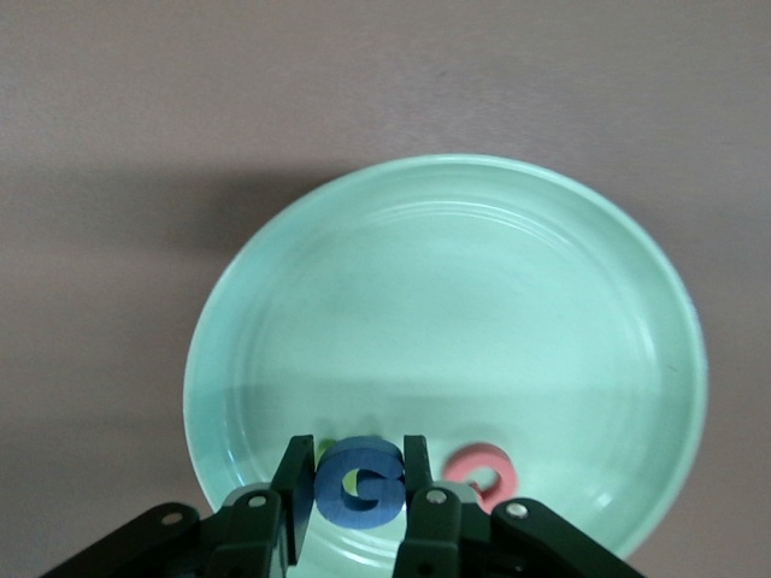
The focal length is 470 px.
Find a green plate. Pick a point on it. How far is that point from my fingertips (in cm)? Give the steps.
Where the fingertips would meet: at (357, 460), depth ~ 16.4 cm
Green plate: at (459, 300), depth ~ 18.6 cm
Ahead = object depth - fingertip depth = 18.6 - 16.4 = 2.2 cm
Right of the fingertips ~ 3.9 cm
Down from the fingertips ~ -5.6 cm
Total distance = sqrt(ahead**2 + right**2 + down**2) = sqrt(2.2**2 + 3.9**2 + (-5.6)**2) = 7.2 cm
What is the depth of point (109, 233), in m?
0.181
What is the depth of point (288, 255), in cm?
17.0
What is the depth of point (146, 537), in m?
0.101
